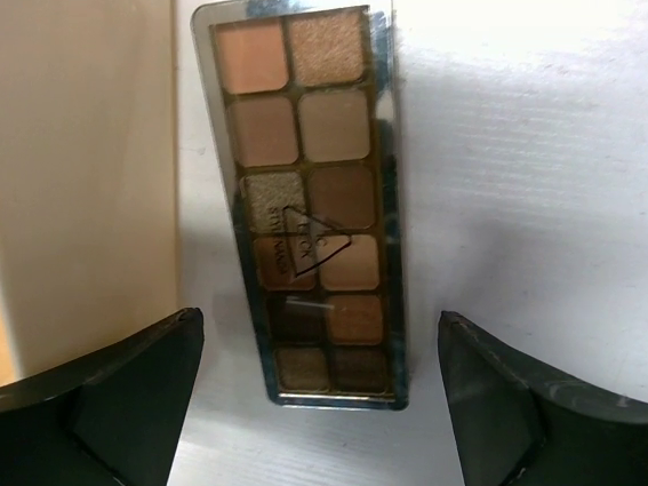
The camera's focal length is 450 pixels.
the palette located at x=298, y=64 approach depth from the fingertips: 3.9 centimetres
